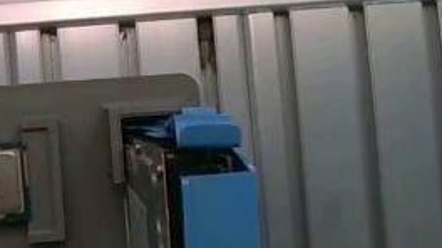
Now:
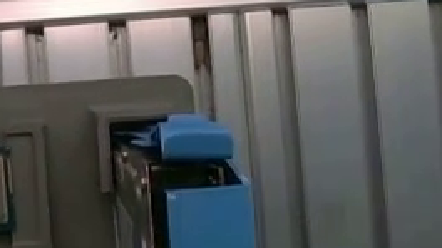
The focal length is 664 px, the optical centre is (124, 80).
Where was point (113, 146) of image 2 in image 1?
[124, 140]
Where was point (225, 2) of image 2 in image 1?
[229, 4]
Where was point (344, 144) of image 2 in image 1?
[342, 139]
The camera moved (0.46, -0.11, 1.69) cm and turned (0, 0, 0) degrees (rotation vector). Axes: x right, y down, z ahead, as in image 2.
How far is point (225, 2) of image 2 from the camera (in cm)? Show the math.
Match in image 1: (229, 4)
Lens distortion: small
With the camera's turn undone = (229, 4) rotated by (0, 0, 0) degrees = (229, 4)
Disparity in x = 229 - 225 = 4 px, too small to triangulate
Estimated depth ≈ 32.5 cm
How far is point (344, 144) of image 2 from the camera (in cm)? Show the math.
Match in image 1: (342, 139)
Lens distortion: small
With the camera's turn undone = (342, 139) rotated by (0, 0, 0) degrees = (342, 139)
Disparity in y = 139 - 144 = -5 px, too small to triangulate
Estimated depth ≈ 32.5 cm
